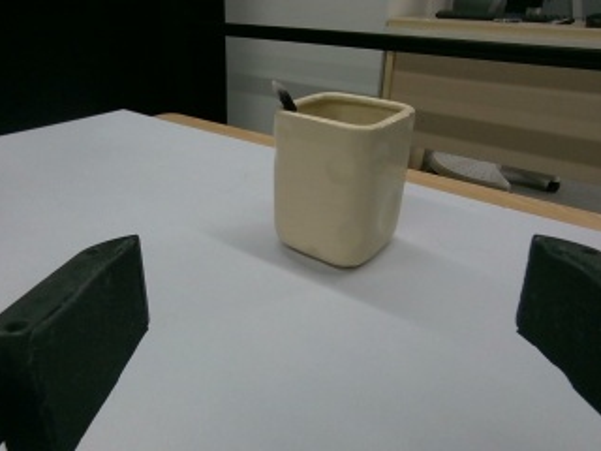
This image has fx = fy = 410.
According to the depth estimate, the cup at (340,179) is 26.0 centimeters from the camera.
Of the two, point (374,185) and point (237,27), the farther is point (237,27).
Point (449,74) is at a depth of 134.8 centimeters.
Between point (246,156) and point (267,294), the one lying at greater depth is point (246,156).
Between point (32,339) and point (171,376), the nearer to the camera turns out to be point (32,339).
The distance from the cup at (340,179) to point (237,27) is 129.1 centimeters.
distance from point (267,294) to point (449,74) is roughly 131.1 centimeters
